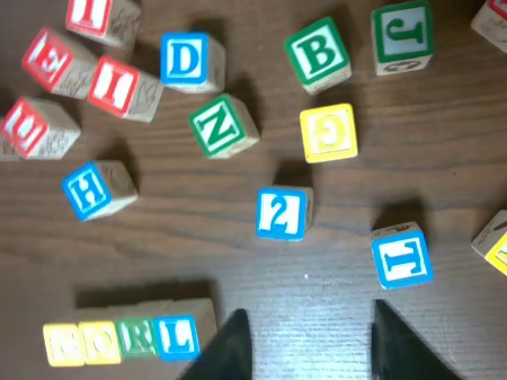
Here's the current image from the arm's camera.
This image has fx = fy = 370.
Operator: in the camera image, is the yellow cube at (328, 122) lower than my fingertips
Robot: no
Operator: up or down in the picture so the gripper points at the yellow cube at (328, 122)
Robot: up
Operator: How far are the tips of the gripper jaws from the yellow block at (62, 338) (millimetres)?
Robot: 242
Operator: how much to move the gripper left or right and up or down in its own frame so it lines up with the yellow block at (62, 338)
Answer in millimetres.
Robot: 169 left; 124 down
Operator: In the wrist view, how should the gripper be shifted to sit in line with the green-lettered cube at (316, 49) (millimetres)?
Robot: 8 right; 64 up
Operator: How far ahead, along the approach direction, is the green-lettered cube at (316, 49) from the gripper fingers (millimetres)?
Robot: 151
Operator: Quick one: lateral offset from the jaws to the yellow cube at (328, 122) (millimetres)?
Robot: 15 right
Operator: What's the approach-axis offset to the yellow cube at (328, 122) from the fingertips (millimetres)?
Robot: 136
